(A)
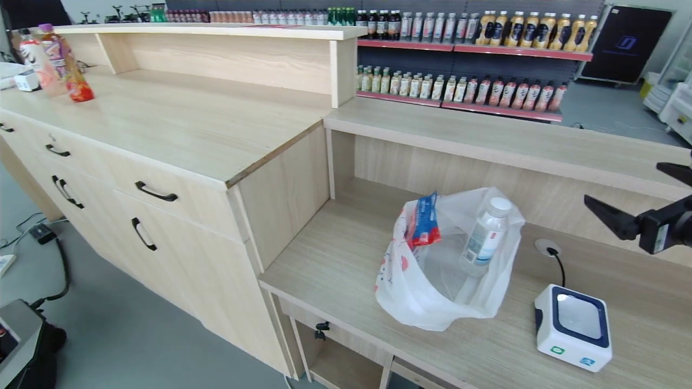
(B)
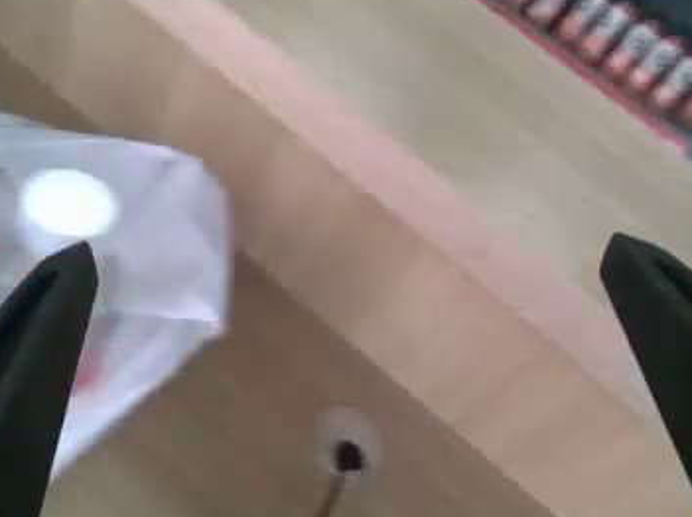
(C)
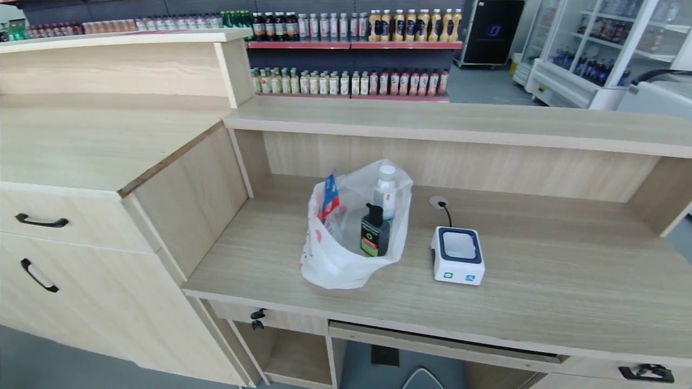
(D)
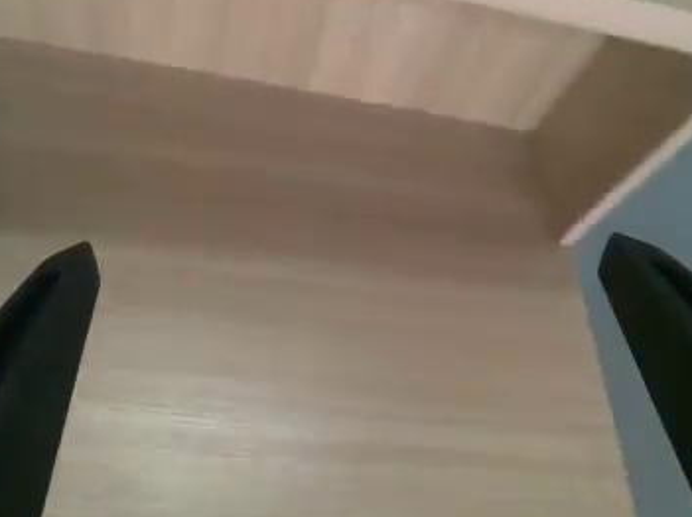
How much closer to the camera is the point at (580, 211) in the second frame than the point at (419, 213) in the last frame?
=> 329 mm.
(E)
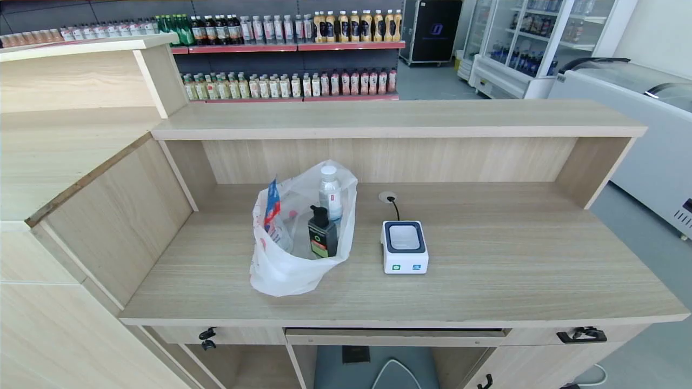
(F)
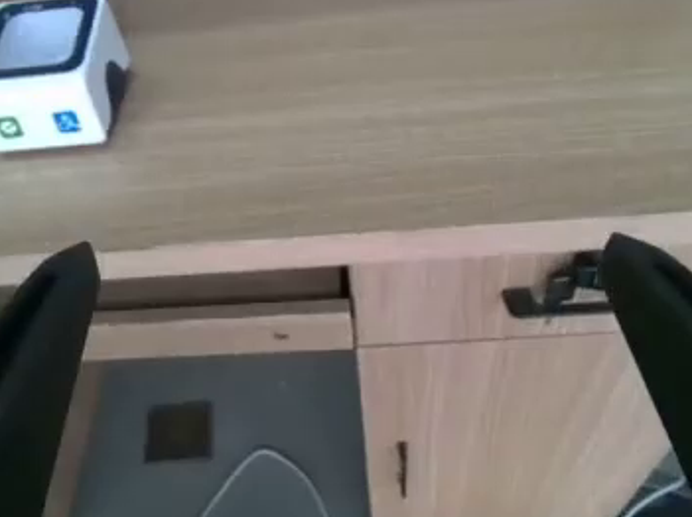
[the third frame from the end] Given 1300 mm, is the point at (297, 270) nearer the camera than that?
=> Yes.
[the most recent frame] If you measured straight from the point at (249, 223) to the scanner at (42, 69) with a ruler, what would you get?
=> Approximately 189 mm.
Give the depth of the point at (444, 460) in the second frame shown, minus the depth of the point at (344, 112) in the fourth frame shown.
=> -156 mm.
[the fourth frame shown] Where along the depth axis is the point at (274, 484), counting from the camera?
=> Approximately 451 mm.
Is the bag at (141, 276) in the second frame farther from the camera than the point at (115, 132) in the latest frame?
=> No.
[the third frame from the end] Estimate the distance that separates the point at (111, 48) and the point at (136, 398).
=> Approximately 323 mm.
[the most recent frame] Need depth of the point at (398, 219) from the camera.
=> Approximately 417 mm.
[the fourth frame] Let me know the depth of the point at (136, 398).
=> Approximately 444 mm.
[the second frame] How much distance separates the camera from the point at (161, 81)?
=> Approximately 482 mm.
